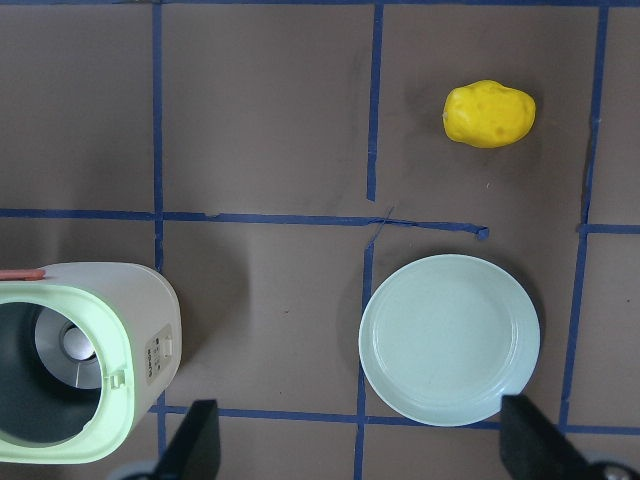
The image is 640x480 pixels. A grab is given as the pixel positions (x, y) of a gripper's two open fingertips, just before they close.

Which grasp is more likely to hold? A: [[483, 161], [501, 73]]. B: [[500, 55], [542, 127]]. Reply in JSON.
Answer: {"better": "A", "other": "slips"}

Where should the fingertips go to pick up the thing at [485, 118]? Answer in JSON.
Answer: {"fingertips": [[469, 156], [499, 76]]}

